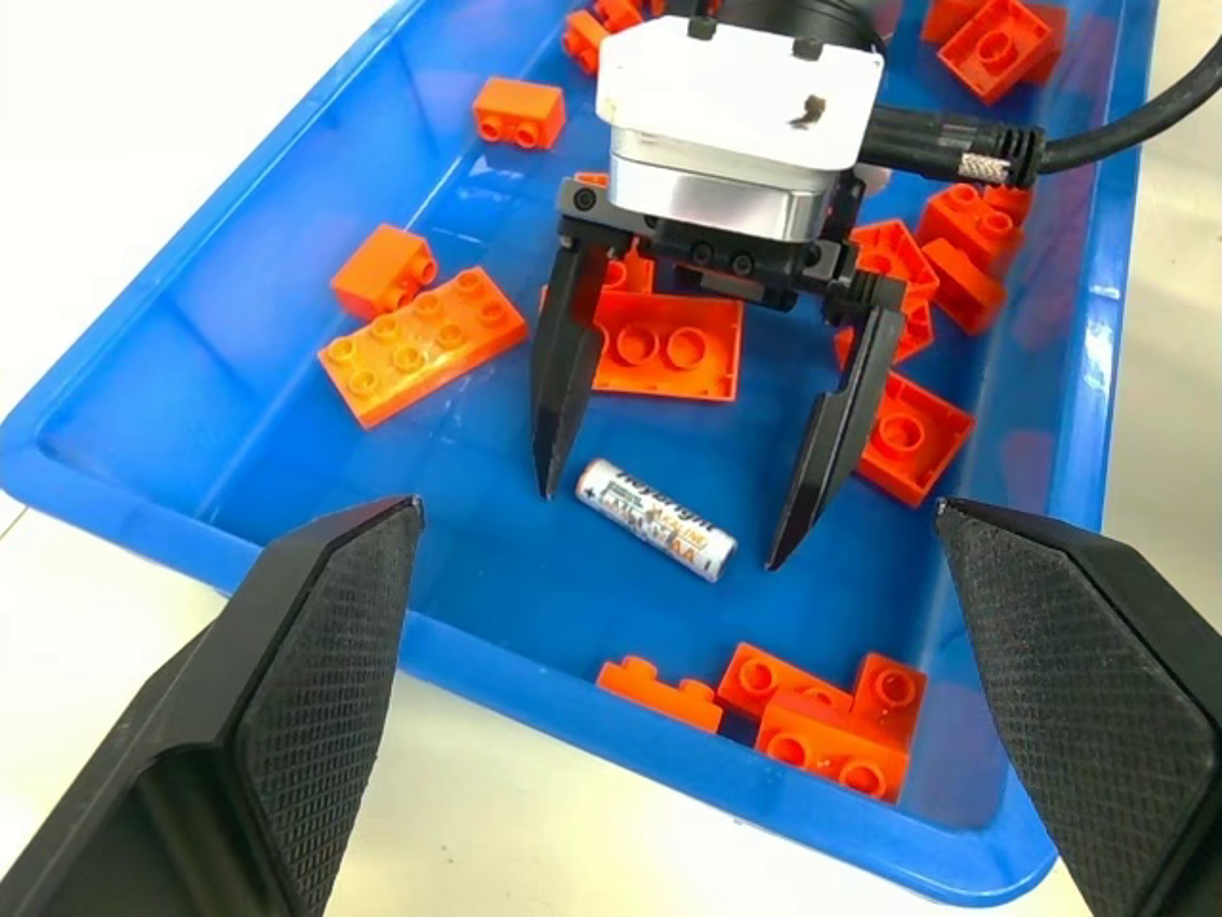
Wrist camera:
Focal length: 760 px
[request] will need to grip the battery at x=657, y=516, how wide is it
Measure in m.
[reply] 0.013 m
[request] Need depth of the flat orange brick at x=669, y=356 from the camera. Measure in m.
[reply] 0.222 m
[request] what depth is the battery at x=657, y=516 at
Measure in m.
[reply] 0.200 m
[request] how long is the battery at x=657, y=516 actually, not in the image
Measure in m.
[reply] 0.046 m
